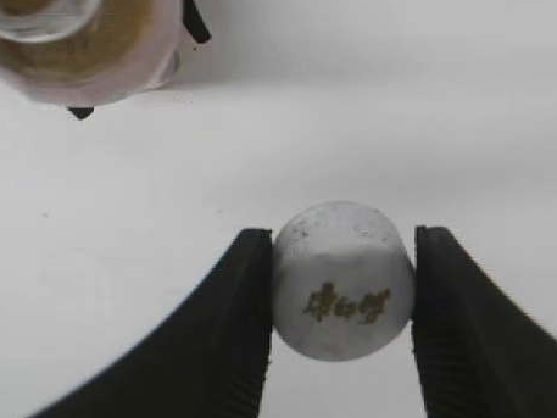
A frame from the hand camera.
Q1. How far from the camera would you say the white cap is? A rough figure will do.
A1. It's 11 cm away.

Q2. Can you tell whether the white cap is broader than 5 cm? (yes/no)
A2. no

